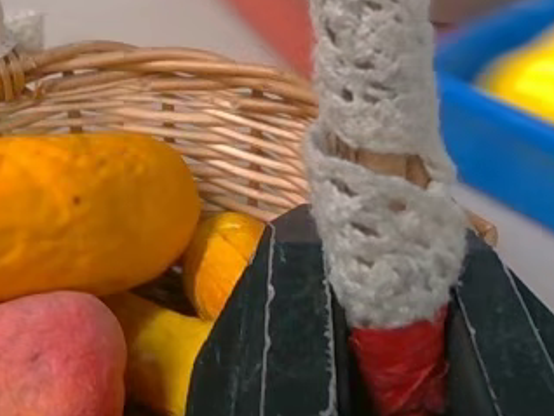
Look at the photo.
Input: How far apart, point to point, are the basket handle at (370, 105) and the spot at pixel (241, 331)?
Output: 2.4 cm.
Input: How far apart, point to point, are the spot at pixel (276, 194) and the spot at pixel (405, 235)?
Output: 19.3 cm.
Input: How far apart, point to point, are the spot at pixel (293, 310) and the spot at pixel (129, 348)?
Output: 13.8 cm.
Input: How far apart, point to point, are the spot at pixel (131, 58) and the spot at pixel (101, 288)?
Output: 9.6 cm.
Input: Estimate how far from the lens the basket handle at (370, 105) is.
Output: 6.2 cm.
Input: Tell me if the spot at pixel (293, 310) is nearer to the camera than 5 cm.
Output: No.
